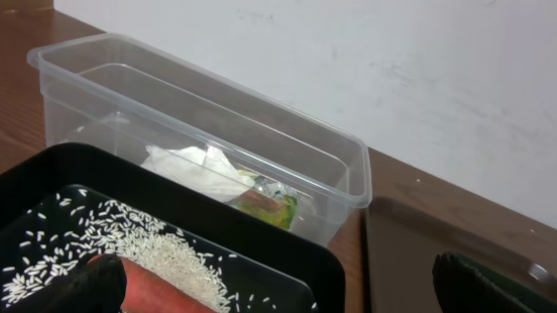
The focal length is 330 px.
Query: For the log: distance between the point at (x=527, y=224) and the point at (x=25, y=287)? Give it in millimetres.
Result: about 725 mm
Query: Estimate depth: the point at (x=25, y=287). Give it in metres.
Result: about 0.219 m
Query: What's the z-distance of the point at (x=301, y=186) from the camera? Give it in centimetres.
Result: about 28.8 cm
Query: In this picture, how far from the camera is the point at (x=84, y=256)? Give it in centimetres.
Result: about 25.0 cm
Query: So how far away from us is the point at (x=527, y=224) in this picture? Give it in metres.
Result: about 0.589 m
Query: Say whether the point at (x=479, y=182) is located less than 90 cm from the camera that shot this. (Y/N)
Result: Y
